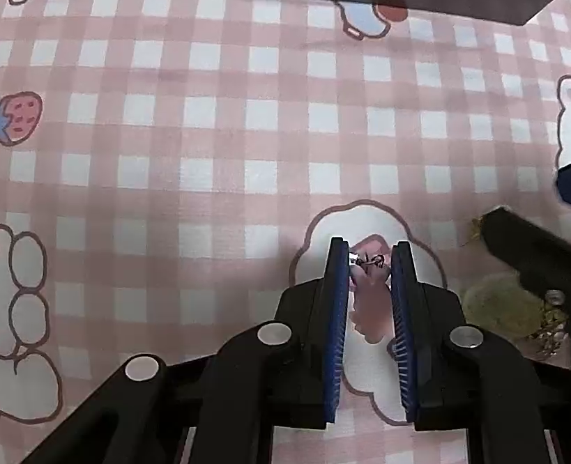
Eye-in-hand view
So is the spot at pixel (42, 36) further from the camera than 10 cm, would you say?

yep

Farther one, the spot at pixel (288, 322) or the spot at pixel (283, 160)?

spot at pixel (283, 160)

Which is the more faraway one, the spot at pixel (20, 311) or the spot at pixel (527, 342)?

spot at pixel (527, 342)

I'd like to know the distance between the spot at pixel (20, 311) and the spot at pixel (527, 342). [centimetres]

20.7

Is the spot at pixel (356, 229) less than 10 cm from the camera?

nope

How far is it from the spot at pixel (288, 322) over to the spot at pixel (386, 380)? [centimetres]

8.4

